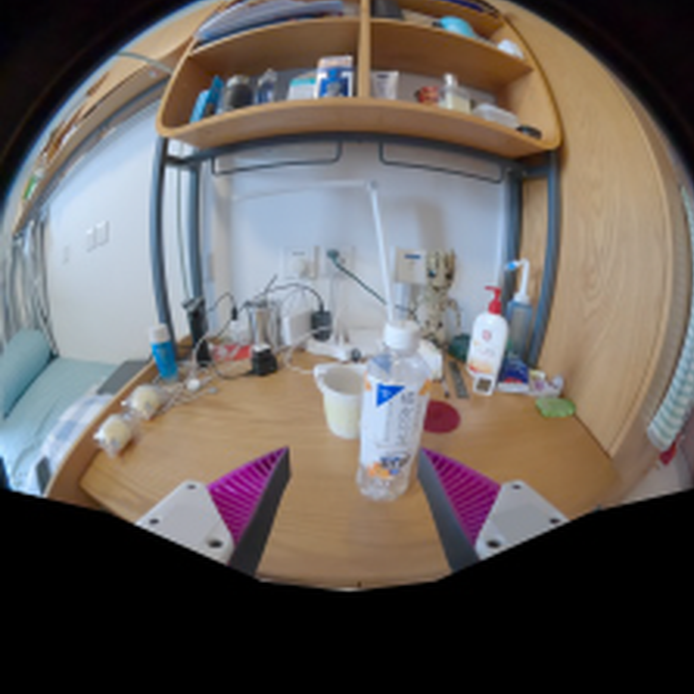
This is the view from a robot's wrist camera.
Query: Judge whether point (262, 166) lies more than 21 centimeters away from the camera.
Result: yes
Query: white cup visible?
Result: yes
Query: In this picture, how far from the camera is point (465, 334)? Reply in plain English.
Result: I'd say 66.7 centimeters.
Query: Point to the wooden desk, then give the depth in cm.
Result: (188, 434), 36.6 centimeters
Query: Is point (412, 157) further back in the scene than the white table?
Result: I can't find the white table in this picture.
